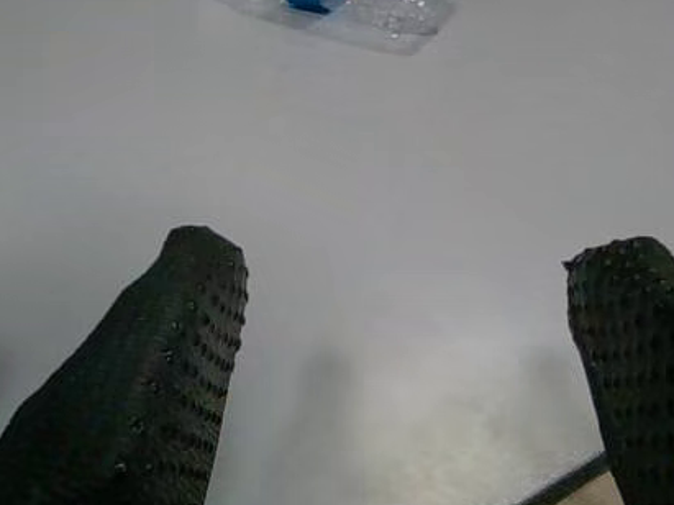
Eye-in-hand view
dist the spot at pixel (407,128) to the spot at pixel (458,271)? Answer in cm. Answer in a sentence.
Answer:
The distance from the spot at pixel (407,128) to the spot at pixel (458,271) is 8.8 centimeters.
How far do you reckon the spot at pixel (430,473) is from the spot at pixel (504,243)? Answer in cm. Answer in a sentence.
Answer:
The straight-line distance between the spot at pixel (430,473) and the spot at pixel (504,243) is 9.3 centimeters.
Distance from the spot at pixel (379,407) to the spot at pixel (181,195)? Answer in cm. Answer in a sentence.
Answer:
The vector from the spot at pixel (181,195) to the spot at pixel (379,407) has a length of 10.8 centimeters.
